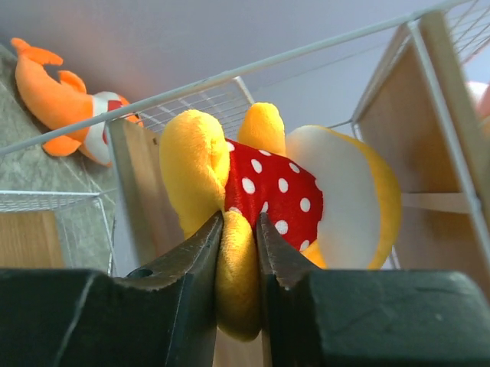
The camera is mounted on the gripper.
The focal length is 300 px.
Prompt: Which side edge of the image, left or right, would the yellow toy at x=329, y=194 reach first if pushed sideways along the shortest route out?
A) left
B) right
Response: B

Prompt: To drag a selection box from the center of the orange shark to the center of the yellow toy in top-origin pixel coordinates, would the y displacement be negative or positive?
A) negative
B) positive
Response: B

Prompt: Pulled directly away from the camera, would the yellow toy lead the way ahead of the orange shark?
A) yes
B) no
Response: B

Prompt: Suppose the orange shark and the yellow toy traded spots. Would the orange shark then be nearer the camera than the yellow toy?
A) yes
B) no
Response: A

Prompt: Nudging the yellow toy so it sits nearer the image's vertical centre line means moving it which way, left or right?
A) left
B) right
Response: A

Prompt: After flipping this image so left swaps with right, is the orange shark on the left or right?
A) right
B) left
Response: A

